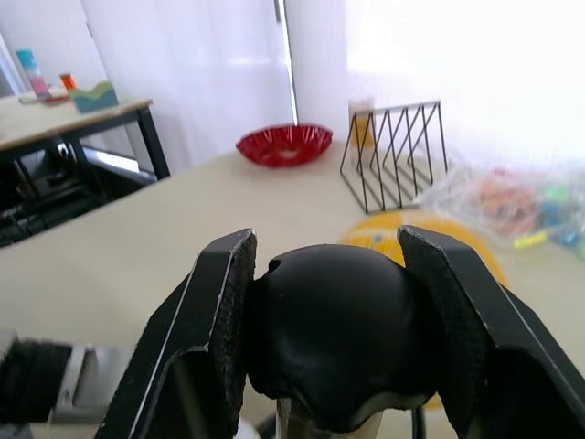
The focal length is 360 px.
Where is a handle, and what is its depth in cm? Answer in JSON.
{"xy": [338, 347], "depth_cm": 6.5}
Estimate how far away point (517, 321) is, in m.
0.06
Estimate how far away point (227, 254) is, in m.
0.08
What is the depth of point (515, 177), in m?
0.60
